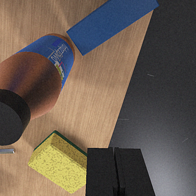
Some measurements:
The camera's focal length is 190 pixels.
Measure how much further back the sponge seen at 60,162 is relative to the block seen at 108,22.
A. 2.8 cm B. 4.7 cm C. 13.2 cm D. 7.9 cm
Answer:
D
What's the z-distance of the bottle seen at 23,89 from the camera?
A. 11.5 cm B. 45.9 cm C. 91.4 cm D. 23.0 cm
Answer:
A
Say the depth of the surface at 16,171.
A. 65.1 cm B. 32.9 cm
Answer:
B
